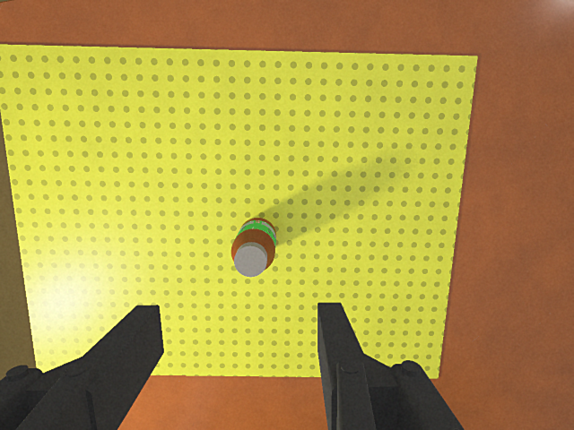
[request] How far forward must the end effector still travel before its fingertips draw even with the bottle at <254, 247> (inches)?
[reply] 7.2 inches from the fingertips.
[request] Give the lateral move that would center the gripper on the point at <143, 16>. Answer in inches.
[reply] Should be 5.3 inches to the left.
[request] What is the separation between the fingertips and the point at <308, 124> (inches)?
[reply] About 11.5 inches from the point at <308, 124>.
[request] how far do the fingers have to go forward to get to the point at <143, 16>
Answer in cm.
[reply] Around 27.6 centimeters forward.
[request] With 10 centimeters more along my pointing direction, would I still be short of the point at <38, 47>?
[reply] yes
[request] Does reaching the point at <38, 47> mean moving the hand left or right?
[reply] Going by the photo, left.
